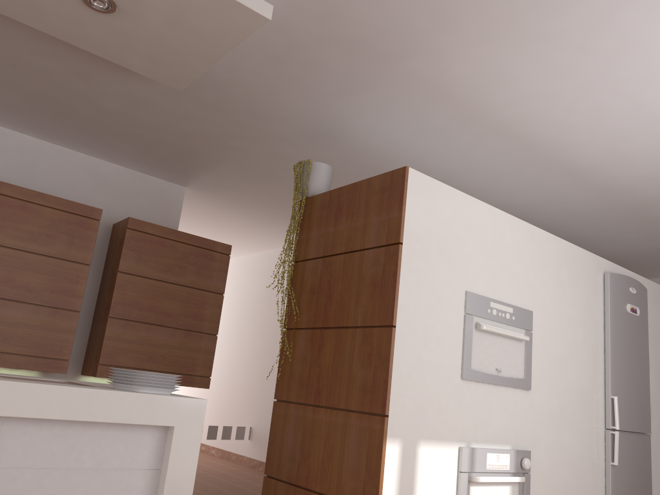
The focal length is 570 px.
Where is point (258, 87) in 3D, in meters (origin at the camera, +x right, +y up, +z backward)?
(-0.40, 0.91, -3.24)

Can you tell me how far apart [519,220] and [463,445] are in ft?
4.46

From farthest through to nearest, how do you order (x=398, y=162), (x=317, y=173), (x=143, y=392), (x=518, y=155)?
(x=398, y=162)
(x=518, y=155)
(x=317, y=173)
(x=143, y=392)

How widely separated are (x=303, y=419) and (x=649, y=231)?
3.56m

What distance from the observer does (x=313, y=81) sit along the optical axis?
3118 mm

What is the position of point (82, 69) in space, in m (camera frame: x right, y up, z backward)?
(-1.42, 1.02, -3.27)

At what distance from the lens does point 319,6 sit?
251cm

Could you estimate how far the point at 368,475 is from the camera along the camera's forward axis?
2531mm

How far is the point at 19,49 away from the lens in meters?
3.14

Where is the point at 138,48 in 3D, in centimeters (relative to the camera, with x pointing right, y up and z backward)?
(-92, 95, -274)

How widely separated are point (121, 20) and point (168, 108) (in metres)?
1.10

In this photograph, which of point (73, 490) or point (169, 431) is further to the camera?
point (169, 431)

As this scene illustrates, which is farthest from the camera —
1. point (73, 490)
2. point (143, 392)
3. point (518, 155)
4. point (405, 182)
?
point (518, 155)

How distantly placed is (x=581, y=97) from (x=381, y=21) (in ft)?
3.88

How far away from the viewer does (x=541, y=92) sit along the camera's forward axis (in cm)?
297

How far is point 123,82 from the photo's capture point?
3.36 meters

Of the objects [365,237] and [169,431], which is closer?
[169,431]

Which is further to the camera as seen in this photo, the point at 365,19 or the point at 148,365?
the point at 148,365

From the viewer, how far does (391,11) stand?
248 cm

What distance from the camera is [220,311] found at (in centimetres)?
474

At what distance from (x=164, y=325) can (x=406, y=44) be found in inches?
112

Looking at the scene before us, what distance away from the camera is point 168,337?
14.5 feet

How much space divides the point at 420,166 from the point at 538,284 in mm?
1182
